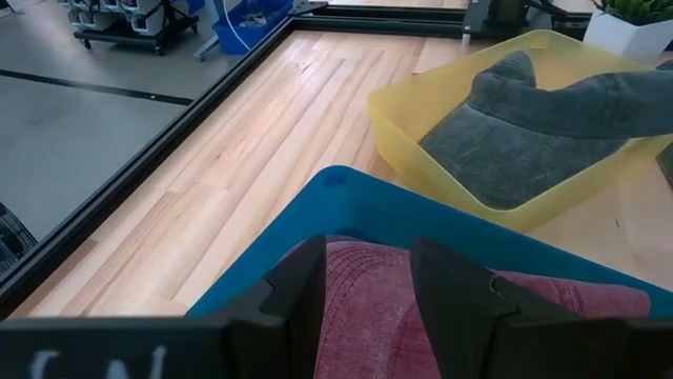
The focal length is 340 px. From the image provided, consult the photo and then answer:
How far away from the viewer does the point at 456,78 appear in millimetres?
392

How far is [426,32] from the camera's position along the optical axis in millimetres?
611

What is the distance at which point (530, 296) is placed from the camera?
6.5 centimetres

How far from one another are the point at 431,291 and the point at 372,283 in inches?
5.06

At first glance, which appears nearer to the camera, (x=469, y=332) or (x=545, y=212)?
(x=469, y=332)

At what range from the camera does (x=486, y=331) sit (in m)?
0.062

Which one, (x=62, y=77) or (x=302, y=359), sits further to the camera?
(x=62, y=77)

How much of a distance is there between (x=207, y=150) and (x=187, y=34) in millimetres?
3551

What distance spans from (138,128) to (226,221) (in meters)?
2.345

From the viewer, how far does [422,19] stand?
642mm

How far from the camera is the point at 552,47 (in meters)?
0.434

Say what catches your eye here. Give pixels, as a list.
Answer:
- maroon hat (569, 300)

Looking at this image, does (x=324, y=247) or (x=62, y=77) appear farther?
(x=62, y=77)

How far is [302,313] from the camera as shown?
6.9cm

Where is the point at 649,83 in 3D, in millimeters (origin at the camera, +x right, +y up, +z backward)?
(252, 90, -274)

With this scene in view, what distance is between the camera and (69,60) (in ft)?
10.400

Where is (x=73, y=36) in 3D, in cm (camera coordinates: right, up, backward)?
(-280.6, 166.2, -355.0)

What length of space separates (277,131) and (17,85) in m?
3.705
